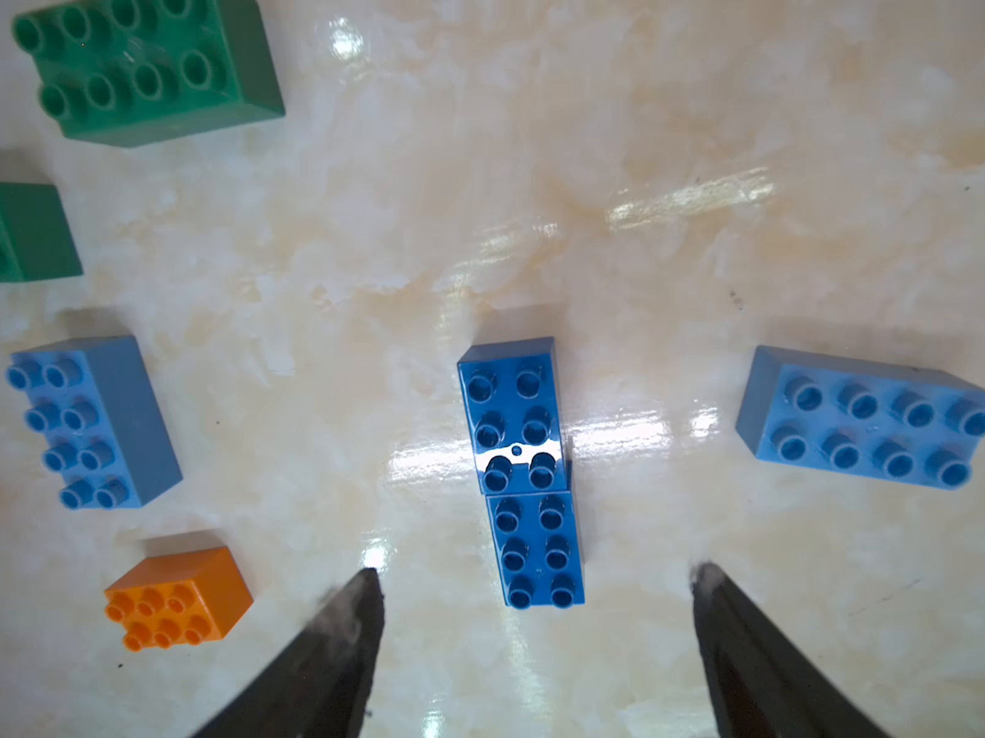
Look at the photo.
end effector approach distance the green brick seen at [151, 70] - 8.3 centimeters
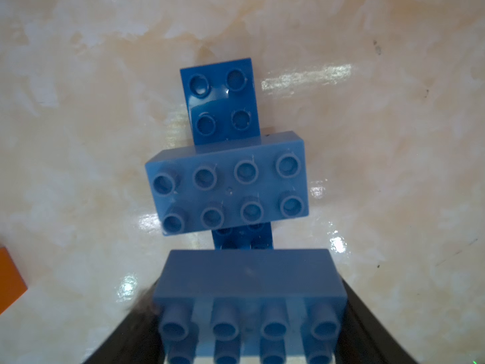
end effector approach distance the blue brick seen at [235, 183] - 1.4 centimeters
